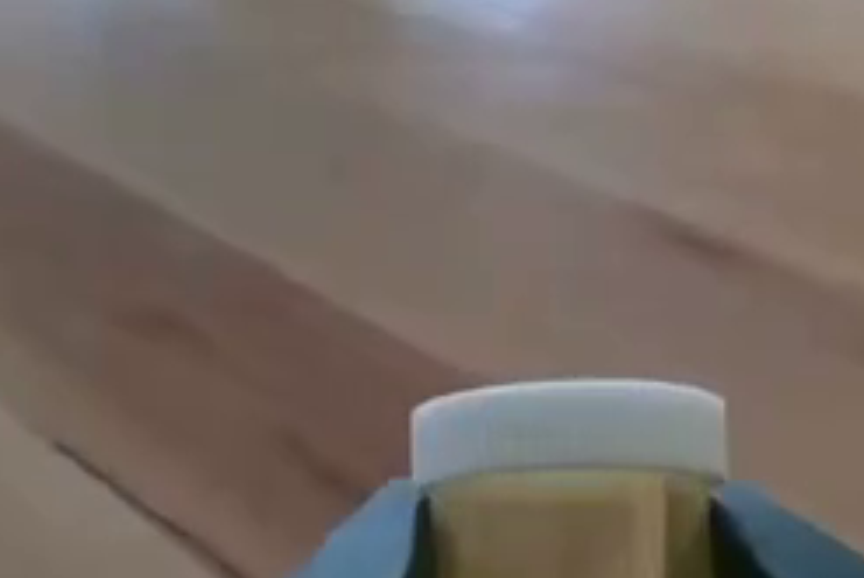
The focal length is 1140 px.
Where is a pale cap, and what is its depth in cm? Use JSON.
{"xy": [568, 432], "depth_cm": 9.2}
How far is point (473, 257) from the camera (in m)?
0.180
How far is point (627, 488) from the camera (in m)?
0.089
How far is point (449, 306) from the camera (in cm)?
17.3
